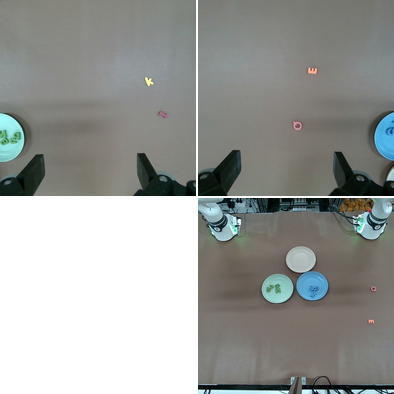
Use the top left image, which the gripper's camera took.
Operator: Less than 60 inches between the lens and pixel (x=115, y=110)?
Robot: yes
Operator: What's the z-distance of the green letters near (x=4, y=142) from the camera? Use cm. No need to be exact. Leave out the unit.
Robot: 64
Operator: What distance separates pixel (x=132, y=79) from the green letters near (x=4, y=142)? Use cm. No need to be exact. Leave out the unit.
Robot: 57
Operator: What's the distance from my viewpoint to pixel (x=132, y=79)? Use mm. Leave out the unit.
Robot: 591
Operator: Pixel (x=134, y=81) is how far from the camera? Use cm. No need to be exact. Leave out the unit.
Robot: 59
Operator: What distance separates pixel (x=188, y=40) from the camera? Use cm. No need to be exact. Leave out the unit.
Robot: 56
